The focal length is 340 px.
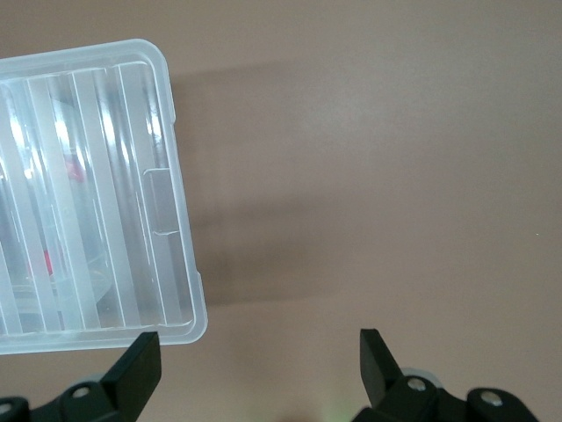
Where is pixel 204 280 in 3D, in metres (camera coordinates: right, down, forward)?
(-0.149, 0.129, 0.640)

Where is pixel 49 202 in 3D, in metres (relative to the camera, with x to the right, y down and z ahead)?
(-0.334, -0.014, 0.482)

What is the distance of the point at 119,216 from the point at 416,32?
21.01 inches

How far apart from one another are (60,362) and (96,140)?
50.2 centimetres

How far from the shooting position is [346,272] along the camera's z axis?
616 millimetres

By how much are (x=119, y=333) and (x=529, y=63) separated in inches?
29.68

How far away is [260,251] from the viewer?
621 mm

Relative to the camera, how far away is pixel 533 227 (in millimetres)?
578

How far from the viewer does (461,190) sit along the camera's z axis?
57.6 cm

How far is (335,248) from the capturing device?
0.61 m

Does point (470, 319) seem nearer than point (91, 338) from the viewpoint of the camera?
No

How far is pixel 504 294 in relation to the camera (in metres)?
0.60

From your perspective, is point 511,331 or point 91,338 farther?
point 511,331

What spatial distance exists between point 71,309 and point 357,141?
51.9cm

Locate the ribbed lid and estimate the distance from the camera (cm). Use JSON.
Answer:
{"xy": [97, 193], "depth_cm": 47.5}

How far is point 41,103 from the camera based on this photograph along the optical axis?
44.3cm

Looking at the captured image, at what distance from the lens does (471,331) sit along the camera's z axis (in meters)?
0.62

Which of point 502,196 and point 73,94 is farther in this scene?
point 502,196
